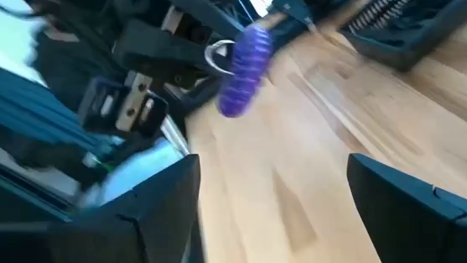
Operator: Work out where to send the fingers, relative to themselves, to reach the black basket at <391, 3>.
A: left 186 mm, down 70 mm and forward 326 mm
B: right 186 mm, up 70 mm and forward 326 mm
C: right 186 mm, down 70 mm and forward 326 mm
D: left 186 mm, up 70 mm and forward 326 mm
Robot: B
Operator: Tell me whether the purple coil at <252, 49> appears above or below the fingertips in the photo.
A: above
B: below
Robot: A
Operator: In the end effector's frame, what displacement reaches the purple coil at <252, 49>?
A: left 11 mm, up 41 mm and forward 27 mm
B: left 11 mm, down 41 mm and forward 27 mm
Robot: A
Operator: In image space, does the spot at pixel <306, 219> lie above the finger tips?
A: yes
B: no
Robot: B
